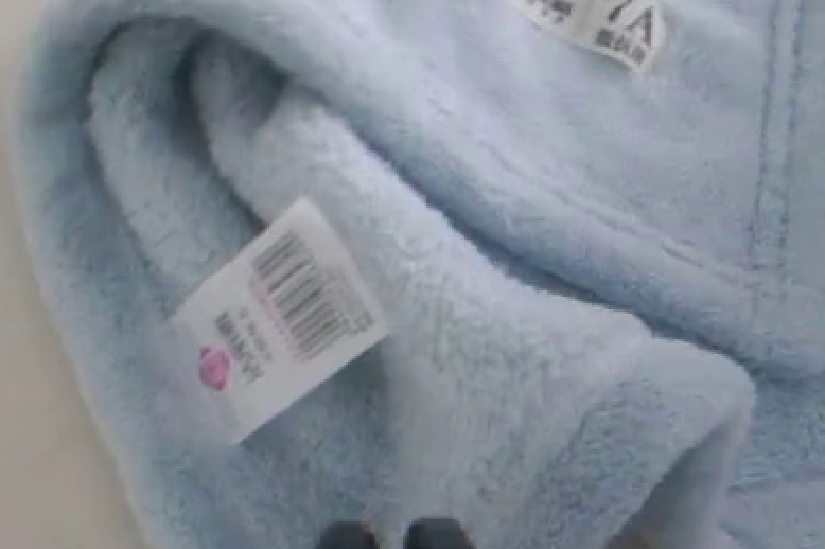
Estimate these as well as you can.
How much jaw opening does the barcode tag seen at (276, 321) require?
0.038 m
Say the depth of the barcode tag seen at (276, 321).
0.210 m
